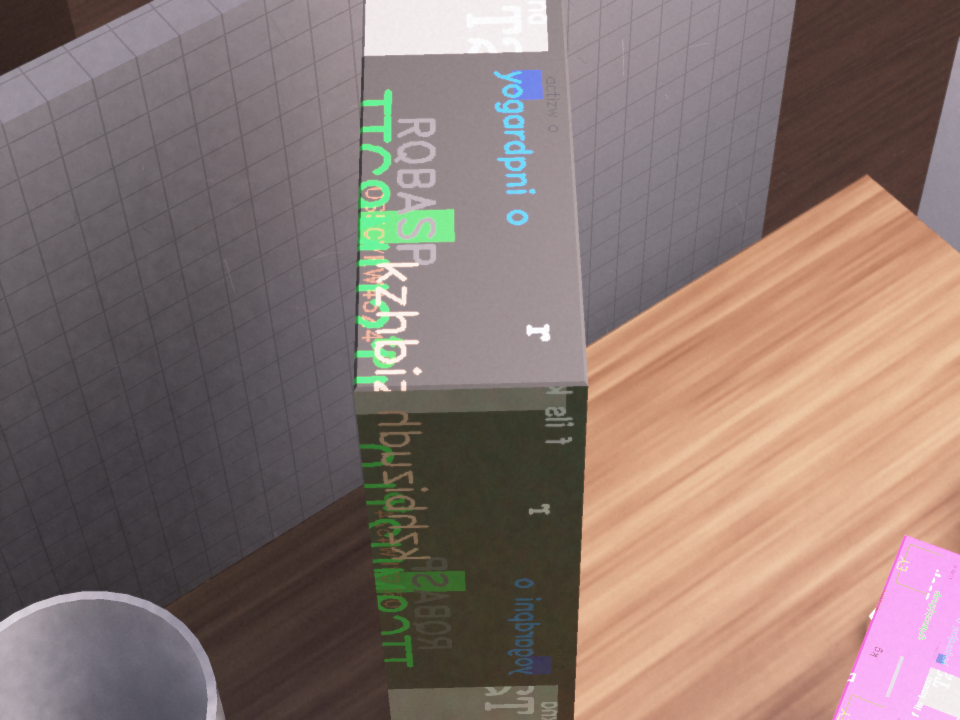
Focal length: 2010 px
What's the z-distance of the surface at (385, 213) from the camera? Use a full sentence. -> The estimated depth of the surface at (385, 213) from the camera is 49.7 centimetres.
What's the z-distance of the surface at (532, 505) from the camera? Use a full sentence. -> The estimated depth of the surface at (532, 505) from the camera is 50.5 centimetres.
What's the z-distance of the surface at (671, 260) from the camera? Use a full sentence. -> The estimated depth of the surface at (671, 260) from the camera is 100.1 centimetres.
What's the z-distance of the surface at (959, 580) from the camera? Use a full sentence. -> The estimated depth of the surface at (959, 580) from the camera is 64.2 centimetres.
